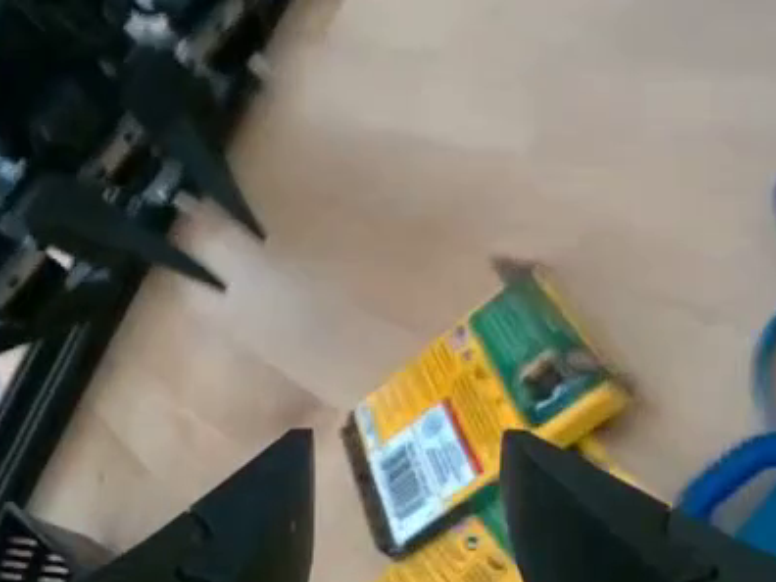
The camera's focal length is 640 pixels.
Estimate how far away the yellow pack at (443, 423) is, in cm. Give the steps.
Actual size ≈ 10.3 cm
Opposite edges: (357, 483), (579, 332)
Apparent size = sqrt((579 - 357)^2 + (483 - 332)^2) = 268 px
Distance = focal length * actual size / apparent size = 640 * 10.3 / 268 = 24.6 cm
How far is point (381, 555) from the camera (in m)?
0.263
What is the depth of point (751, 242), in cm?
21.2
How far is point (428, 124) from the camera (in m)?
0.323
